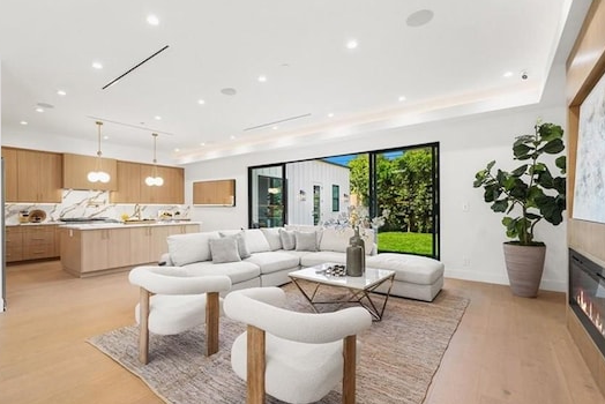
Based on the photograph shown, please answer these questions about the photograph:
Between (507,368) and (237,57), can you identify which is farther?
(237,57)

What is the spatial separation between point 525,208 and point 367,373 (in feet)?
11.3

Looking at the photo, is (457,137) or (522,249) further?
(457,137)

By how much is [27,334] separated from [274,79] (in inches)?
158

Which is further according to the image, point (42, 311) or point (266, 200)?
point (266, 200)

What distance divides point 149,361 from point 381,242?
16.4 feet

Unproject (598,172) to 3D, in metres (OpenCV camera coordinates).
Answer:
(1.97, -0.19, 2.17)

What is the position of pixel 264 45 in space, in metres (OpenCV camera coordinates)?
(-0.43, -1.70, 3.25)

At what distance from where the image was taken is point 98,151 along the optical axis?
6726 mm

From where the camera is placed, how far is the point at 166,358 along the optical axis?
7.38ft

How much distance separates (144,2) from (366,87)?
2.99 meters

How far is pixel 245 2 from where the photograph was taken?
2.57 m

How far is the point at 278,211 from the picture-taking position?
7853 millimetres

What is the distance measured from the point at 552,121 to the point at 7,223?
10469mm

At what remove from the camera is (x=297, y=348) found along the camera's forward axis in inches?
67.5

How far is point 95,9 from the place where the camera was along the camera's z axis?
2.55 m

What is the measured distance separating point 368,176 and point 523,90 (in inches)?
105

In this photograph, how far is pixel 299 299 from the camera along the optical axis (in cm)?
384

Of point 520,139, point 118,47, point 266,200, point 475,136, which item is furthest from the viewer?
point 266,200

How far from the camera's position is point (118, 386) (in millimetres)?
1882

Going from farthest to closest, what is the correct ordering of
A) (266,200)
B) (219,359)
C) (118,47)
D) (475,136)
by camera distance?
(266,200), (475,136), (118,47), (219,359)

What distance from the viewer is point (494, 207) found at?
437cm

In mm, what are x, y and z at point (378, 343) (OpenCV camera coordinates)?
(666, 1282, 2692)
